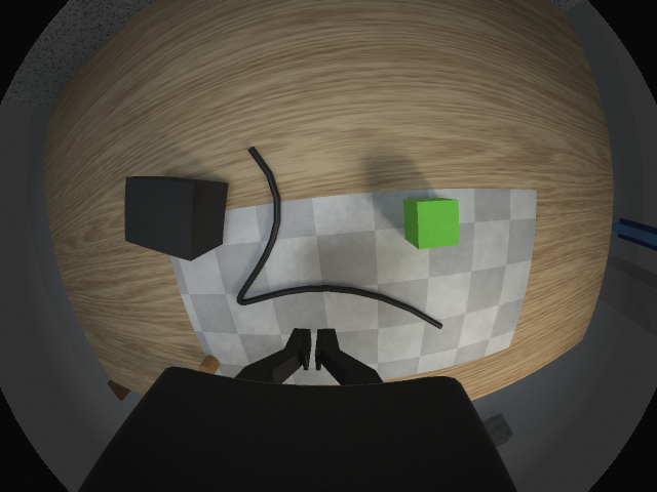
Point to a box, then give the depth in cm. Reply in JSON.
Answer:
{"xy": [175, 214], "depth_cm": 14.5}

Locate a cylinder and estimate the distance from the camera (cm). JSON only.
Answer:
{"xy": [209, 365], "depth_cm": 23.6}

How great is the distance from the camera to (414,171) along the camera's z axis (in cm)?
18.9

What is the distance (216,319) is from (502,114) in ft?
1.359

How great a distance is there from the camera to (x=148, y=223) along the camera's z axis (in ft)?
0.486

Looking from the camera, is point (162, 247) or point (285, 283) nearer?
point (162, 247)

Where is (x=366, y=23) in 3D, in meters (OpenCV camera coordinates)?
(0.041, -0.236, 0.148)

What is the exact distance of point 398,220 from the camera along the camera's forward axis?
0.657 feet

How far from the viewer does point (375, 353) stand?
23.9cm

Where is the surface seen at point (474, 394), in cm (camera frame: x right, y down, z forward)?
(25.3, 25.7, 26.5)

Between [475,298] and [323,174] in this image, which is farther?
[475,298]

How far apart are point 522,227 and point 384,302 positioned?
0.634ft

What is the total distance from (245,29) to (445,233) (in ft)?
0.978

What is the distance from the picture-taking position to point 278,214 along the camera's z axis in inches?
7.75

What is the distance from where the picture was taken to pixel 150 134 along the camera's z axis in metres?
0.183

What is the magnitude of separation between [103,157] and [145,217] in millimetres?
208

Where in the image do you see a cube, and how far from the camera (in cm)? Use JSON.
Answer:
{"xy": [431, 221], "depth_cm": 16.2}

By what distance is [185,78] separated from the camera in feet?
0.544

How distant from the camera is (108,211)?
0.208 meters

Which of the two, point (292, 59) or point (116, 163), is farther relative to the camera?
point (116, 163)
